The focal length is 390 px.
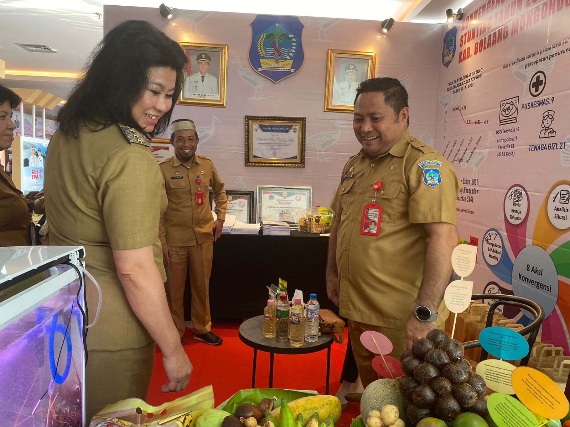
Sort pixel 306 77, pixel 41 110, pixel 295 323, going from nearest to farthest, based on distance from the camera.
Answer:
1. pixel 295 323
2. pixel 306 77
3. pixel 41 110

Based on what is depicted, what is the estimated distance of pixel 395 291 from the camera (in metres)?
1.78

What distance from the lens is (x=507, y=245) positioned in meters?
2.73

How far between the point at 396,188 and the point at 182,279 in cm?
226

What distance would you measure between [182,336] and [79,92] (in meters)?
2.71

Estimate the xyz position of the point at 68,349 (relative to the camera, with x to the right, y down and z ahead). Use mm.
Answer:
(-404, 254, 725)

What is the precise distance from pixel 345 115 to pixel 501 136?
5.20 feet

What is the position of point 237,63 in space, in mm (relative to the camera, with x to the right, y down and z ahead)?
(-477, -1517, 3924)

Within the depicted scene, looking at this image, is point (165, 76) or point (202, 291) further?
point (202, 291)

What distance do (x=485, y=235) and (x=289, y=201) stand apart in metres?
1.85

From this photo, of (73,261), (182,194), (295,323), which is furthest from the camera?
(182,194)

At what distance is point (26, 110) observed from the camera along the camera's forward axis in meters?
10.3

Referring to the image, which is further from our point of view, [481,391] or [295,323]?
[295,323]

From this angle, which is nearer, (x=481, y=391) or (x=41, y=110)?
(x=481, y=391)

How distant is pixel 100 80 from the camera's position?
1079 mm

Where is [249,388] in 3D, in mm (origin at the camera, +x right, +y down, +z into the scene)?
(-243, 1187, 2639)

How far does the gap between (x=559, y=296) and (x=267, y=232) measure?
7.44ft

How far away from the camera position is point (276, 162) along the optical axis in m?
4.02

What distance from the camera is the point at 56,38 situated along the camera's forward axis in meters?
5.97

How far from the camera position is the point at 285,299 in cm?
212

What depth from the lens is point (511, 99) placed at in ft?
9.09

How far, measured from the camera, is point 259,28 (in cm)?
389

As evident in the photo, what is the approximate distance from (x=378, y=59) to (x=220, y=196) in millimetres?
2154
